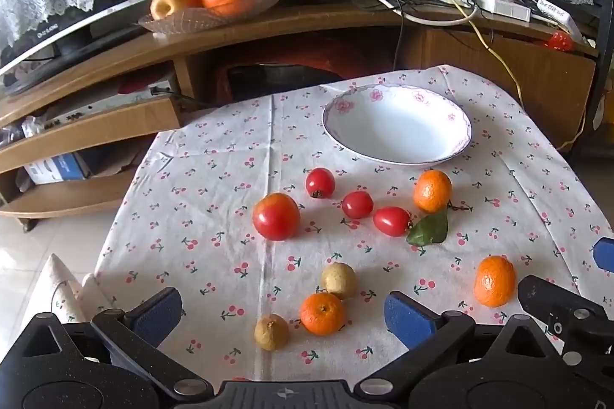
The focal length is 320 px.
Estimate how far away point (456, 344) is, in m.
0.075
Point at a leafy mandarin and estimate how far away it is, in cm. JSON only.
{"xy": [433, 190], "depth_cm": 26.5}
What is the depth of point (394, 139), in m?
0.364
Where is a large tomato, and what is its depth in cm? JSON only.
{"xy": [276, 216], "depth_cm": 27.1}
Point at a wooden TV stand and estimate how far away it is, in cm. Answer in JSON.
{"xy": [244, 37], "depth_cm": 41.5}
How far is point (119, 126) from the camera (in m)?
0.469
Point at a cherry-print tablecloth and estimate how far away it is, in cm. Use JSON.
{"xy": [210, 172], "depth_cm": 37.7}
